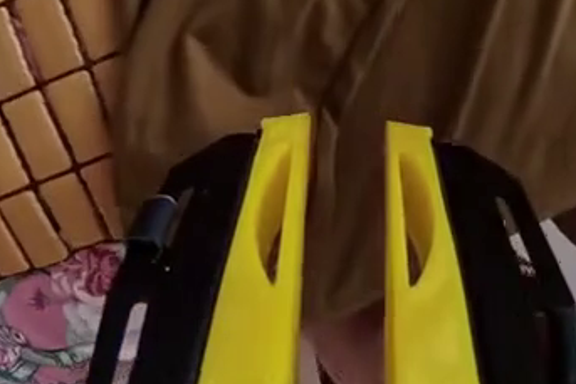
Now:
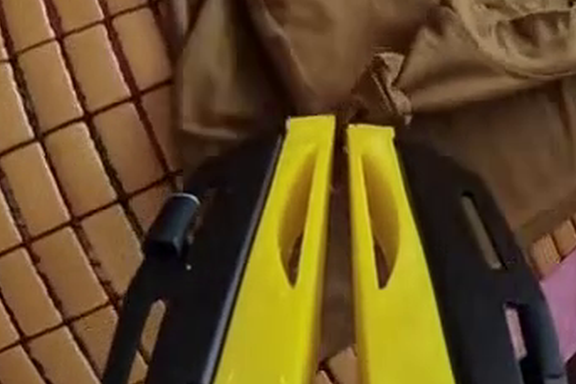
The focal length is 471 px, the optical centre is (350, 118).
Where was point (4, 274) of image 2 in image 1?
out of view
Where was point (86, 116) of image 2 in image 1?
out of view
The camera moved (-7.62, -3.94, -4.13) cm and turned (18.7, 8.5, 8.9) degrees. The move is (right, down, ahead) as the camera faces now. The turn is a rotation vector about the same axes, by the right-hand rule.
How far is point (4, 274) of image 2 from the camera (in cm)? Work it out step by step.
Same point in image 1: out of view, so can't triangulate
Depth by eye ≈ 14.5 cm
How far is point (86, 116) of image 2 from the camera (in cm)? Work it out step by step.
Same point in image 1: out of view, so can't triangulate
Depth by eye ≈ 16.7 cm
